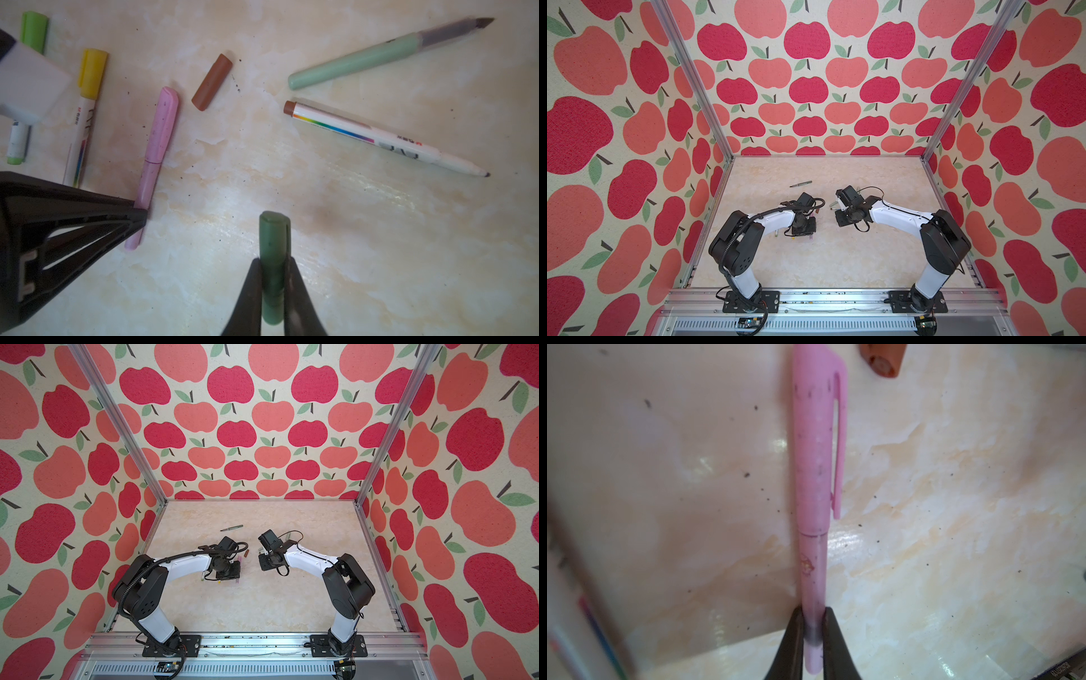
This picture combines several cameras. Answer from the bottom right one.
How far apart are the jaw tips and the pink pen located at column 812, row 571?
~29 mm.
